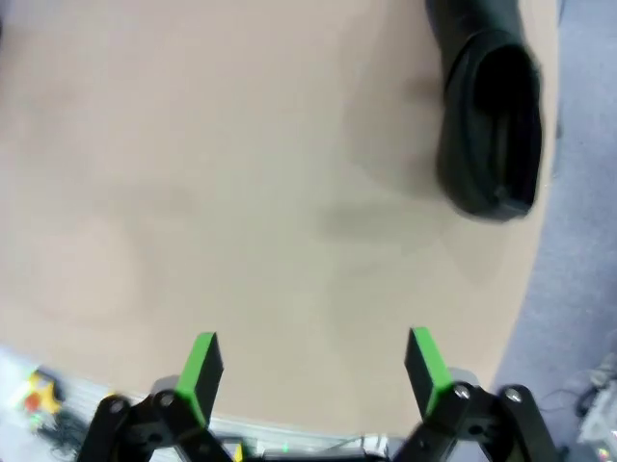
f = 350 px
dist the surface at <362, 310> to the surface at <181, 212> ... 20.3 cm
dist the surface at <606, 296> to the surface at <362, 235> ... 164.1 cm
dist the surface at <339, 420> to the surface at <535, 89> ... 39.7 cm
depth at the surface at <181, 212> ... 32.6 cm
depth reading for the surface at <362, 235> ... 31.5 cm
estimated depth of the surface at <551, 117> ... 26.0 cm
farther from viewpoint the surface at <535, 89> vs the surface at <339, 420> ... The surface at <339, 420>
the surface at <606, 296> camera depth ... 119.1 cm
